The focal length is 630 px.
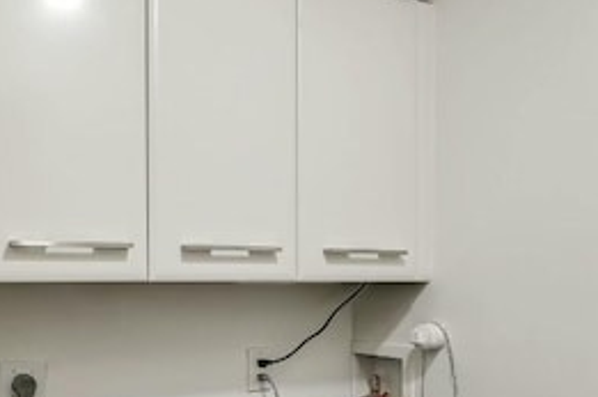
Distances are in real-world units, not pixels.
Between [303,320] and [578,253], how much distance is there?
75 centimetres

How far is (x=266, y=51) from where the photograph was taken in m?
1.54

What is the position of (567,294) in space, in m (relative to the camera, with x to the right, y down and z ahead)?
(0.58, 0.23, 1.52)

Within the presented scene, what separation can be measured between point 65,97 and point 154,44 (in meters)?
0.23

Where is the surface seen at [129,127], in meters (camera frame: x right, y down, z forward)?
(-0.36, -0.15, 1.31)

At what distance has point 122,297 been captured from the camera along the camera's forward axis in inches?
61.7

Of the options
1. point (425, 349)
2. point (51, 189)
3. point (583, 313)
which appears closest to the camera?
point (51, 189)

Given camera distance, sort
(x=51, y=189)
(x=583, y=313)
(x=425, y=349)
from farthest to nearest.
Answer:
(x=425, y=349)
(x=583, y=313)
(x=51, y=189)

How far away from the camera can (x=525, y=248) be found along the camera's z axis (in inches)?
63.5

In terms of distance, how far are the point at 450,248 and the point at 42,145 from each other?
1103 mm

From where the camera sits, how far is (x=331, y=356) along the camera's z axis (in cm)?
197

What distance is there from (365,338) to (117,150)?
3.46 feet

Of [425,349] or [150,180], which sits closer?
[150,180]

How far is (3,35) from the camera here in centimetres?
118

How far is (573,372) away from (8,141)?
130 centimetres

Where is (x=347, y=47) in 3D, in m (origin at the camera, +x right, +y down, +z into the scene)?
(0.10, -0.37, 1.70)

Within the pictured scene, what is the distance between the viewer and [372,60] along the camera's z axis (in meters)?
1.75

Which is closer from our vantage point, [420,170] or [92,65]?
[92,65]

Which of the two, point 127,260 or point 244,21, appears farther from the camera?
point 244,21

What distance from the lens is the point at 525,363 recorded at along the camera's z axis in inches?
62.0

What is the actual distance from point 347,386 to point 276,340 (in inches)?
12.2

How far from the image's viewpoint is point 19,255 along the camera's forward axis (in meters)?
1.14

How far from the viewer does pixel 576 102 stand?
5.13 ft
